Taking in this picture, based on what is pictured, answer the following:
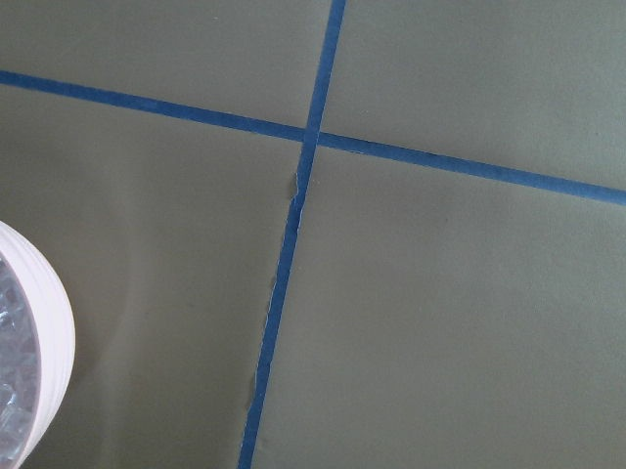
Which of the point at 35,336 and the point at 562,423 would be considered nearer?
the point at 35,336

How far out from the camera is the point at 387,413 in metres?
0.336

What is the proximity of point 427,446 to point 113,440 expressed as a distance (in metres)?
0.236

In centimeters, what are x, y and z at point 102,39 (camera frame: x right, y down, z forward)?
(-15.8, -14.5, 33.7)

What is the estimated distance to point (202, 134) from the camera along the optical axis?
336 millimetres

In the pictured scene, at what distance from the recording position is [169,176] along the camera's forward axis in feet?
1.105

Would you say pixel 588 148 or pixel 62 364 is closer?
pixel 62 364

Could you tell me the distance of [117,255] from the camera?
1.111 feet

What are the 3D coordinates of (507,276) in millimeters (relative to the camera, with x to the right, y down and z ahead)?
(141, 32, 332)

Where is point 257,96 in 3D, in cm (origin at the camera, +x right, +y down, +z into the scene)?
(-4.2, -10.1, 33.4)

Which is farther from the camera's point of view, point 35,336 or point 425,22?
point 425,22

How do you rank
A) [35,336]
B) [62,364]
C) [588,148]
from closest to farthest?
[35,336] < [62,364] < [588,148]

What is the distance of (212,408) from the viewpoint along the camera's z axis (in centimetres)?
33.9

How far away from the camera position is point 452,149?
0.331 m

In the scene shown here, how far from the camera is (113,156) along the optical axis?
338 millimetres

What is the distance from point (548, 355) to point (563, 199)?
115mm

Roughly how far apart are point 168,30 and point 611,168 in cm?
34.1

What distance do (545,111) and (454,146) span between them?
0.230 ft

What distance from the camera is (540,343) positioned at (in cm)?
33.2

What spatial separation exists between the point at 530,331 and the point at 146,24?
0.364 m

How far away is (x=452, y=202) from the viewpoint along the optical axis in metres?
0.332

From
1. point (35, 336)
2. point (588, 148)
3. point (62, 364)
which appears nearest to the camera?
point (35, 336)

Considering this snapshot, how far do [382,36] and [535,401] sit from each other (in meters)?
0.291
